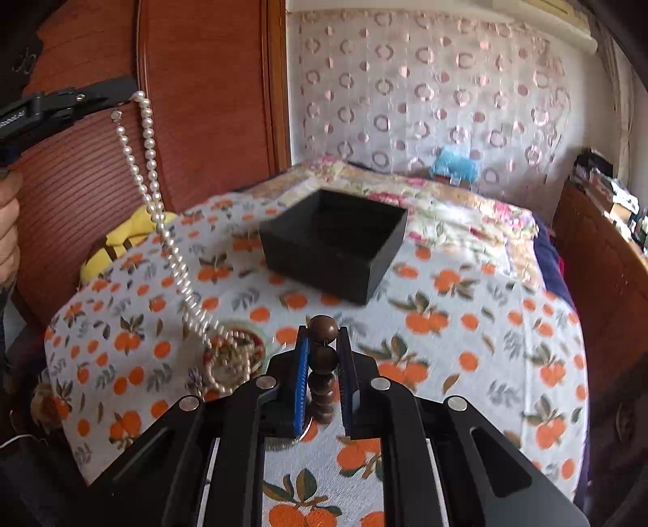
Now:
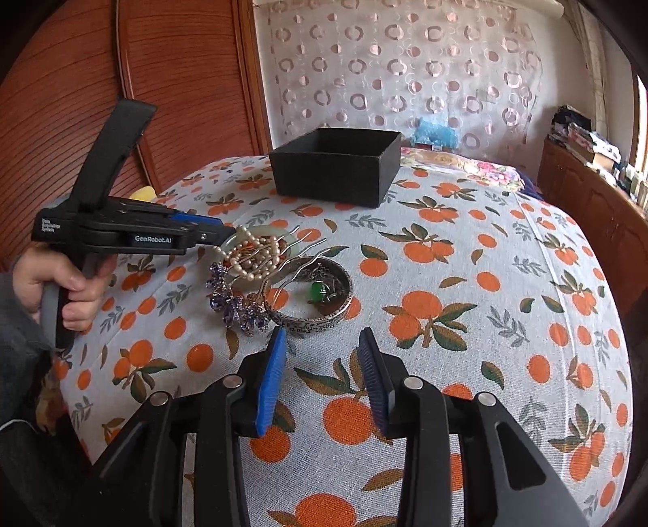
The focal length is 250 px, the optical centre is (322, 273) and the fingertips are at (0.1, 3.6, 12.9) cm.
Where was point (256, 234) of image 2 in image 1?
[236, 327]
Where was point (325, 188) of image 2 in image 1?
[313, 278]
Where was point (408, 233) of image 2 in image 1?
[385, 349]
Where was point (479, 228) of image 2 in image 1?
[466, 343]
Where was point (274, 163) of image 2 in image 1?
[264, 240]
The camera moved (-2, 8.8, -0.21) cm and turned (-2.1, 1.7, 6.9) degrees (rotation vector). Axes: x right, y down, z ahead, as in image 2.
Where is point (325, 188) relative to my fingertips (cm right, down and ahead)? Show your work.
In image 1: (313, 278)
Lens distortion: small
Corrected for the turn = (313, 278) rotated by (2.1, -1.7, -6.9) degrees = (306, 270)
Disparity in y = 270 - 188 = 82 px
Pixels from centre = 270 - 273 = -3 px
Depth = (focal length * move down - pixels from centre * move ahead) / disparity = (250 * 8.8 - (-3) * (-0.21)) / 82 = (2200 - 0.63) / 82 = 2199.37 / 82 = 26.8 cm
Right of the camera ≈ 0.3 cm
Down from the camera ≈ -9.5 cm
Offset = (right, down, depth) - fingertips = (0.3, -9.5, 26.8) - (0.1, 3.6, 12.9) = (0.2, -13.1, 13.9) cm
Between the fingers? no
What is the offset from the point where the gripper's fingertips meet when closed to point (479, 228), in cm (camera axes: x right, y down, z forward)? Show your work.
In image 1: (466, 343)
Lens distortion: too large to triangulate
Depth ≈ 21.4 cm
Right of the camera ≈ 15.9 cm
Down from the camera ≈ -4.6 cm
Offset = (right, down, depth) - fingertips = (15.9, -4.6, 21.4) - (0.1, 3.6, 12.9) = (15.8, -8.2, 8.5) cm
Between the fingers? no
